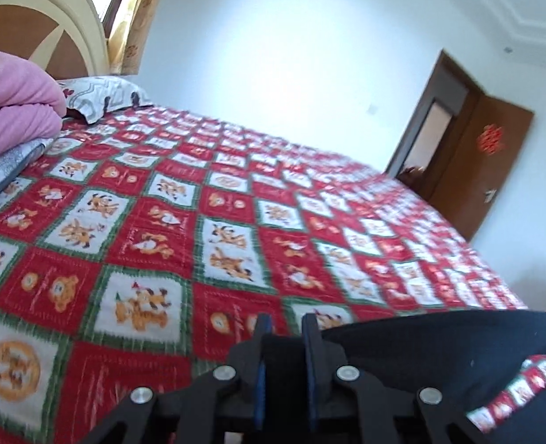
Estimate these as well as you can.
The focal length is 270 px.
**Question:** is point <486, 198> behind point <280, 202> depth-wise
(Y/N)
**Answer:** Y.

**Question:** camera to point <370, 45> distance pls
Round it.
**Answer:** 1.9 m.

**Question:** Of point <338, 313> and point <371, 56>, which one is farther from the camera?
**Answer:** Point <371, 56>.

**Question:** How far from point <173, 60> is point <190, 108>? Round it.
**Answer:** 0.4 m.

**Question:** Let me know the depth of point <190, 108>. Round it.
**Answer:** 2.0 m.

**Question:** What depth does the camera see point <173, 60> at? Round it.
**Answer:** 1.7 m.

